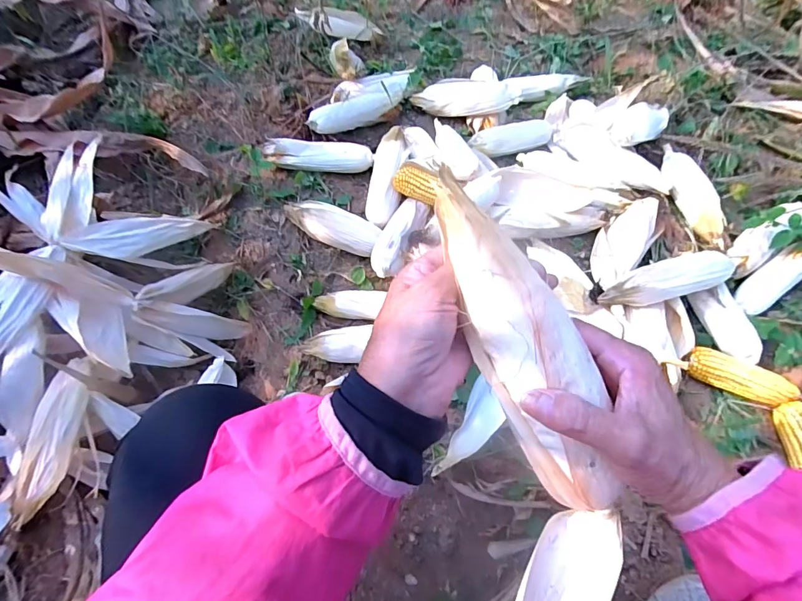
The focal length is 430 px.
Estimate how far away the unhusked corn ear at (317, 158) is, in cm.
89.6
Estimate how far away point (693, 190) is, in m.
0.78
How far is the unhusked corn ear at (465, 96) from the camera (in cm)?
92.8
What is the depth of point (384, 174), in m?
0.83
